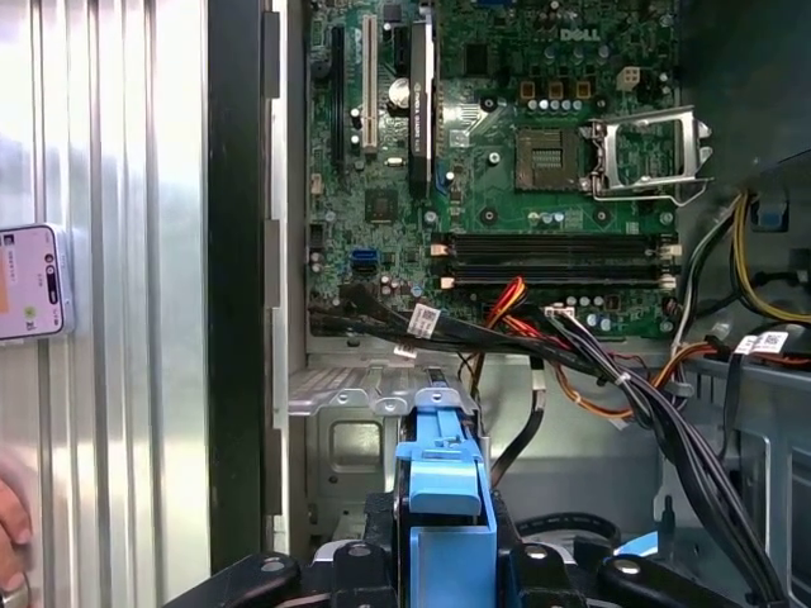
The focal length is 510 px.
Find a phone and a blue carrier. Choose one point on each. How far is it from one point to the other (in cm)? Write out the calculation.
Phone: pixel (28, 283), depth ≈ 34.0 cm
Blue carrier: pixel (440, 508), depth ≈ 12.0 cm
Gap in the image plane ≈ 27.3 cm
Depth gap = 34.0 − 12.0 = 22.0 cm
Straight-line distance = √(gap in the image plane² + depth gap²) = √(27.3² + 22.0²) = 35.1 cm
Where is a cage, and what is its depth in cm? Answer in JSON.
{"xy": [349, 437], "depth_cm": 34.7}
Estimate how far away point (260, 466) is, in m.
0.177
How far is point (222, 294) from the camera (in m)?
0.176
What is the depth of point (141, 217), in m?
0.350
